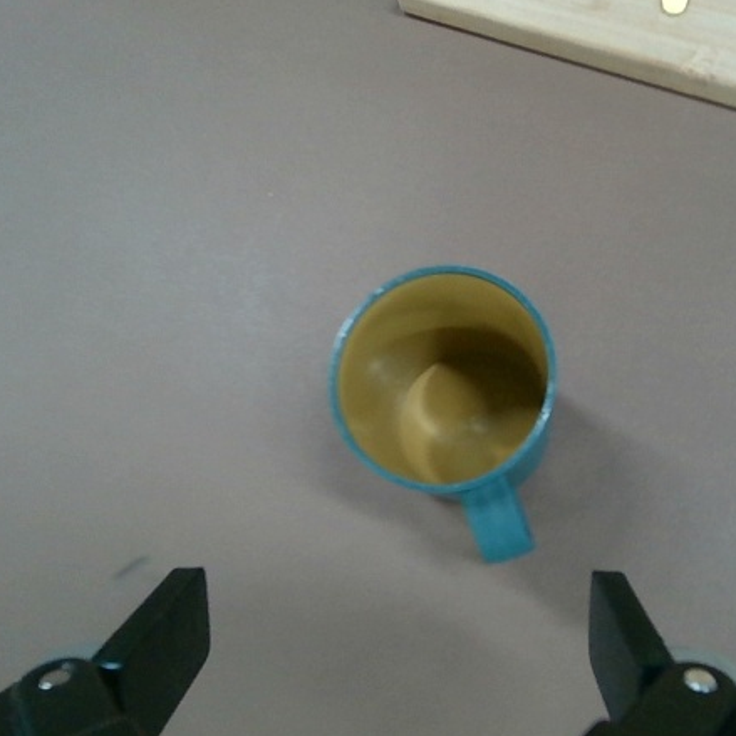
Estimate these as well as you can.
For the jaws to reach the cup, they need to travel 12 mm to the right, 47 mm up and 169 mm forward.
